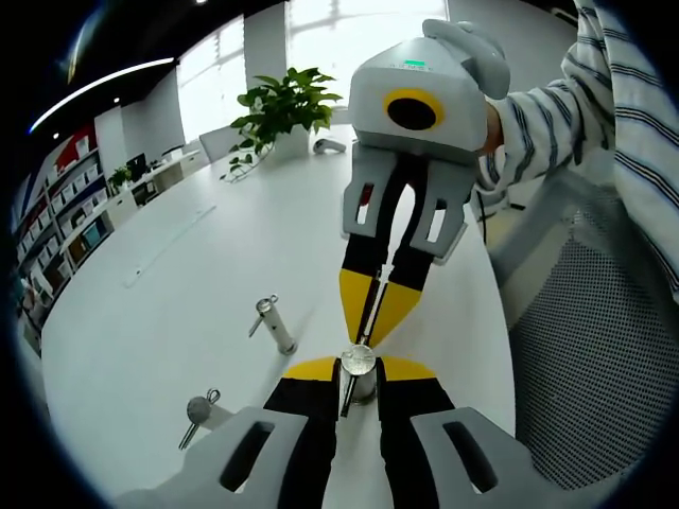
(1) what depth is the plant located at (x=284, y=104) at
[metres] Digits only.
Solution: 0.613
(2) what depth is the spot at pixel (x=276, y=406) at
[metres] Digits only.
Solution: 0.063
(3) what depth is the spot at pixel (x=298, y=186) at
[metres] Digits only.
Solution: 0.509
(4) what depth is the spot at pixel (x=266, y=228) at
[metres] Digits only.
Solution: 0.361
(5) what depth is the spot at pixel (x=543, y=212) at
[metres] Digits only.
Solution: 0.197
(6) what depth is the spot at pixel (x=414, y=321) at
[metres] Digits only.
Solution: 0.208
